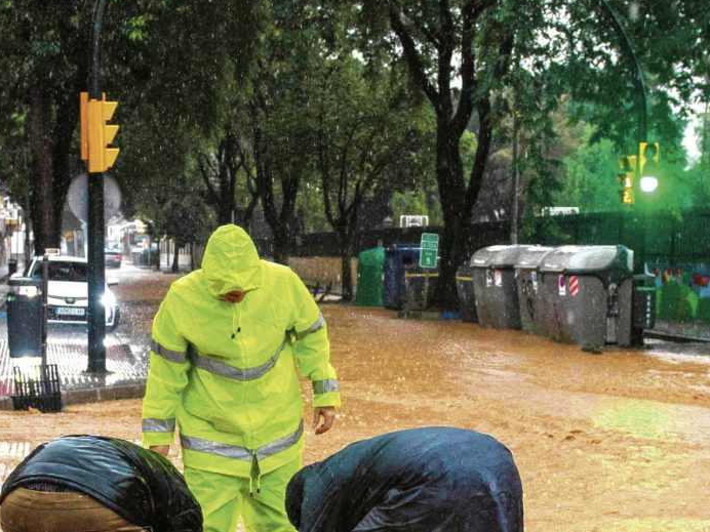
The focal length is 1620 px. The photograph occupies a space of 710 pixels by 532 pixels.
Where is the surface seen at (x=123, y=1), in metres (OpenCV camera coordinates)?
(-4.29, -4.87, 30.07)

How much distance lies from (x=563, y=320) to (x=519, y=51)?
17.1 ft

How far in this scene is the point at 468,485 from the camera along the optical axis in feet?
15.9

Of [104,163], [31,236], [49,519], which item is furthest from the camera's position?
[31,236]

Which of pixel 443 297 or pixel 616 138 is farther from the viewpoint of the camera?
pixel 443 297

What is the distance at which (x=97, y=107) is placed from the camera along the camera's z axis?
55.5 feet

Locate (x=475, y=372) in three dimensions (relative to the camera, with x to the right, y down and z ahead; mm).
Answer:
(1429, 1281, 19420)

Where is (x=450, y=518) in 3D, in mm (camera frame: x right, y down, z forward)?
(286, 754, 4817)

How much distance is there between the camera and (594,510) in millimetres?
9487

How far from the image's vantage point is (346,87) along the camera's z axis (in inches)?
1964

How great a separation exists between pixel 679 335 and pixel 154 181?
3197 centimetres

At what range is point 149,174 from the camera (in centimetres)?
4818

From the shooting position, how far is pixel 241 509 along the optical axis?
6.17 metres

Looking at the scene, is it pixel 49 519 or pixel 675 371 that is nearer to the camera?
pixel 49 519

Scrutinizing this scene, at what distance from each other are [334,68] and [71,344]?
26.6m

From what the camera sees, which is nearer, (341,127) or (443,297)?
(443,297)

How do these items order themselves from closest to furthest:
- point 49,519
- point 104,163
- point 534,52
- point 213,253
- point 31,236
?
point 49,519 < point 213,253 < point 104,163 < point 534,52 < point 31,236

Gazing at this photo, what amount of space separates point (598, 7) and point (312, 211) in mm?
49380

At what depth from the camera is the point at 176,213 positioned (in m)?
79.3

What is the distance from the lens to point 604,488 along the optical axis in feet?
33.8

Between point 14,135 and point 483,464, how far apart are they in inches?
1474

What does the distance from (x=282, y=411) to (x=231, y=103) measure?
32879mm

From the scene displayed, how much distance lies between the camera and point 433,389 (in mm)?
17214
